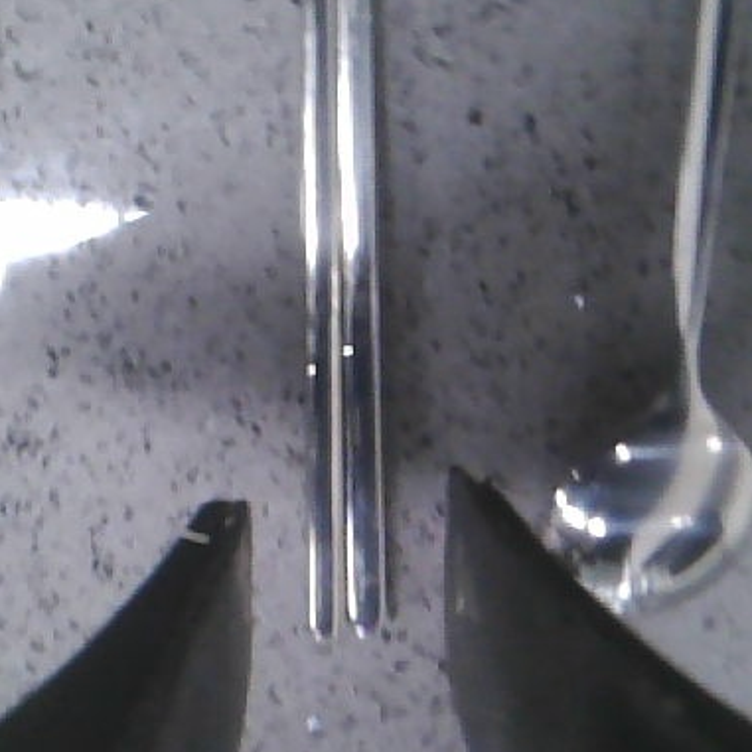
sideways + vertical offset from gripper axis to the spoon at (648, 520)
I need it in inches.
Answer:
right: 2.1 inches and down: 1.1 inches
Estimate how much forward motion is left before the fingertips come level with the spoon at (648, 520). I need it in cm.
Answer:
approximately 5.5 centimeters
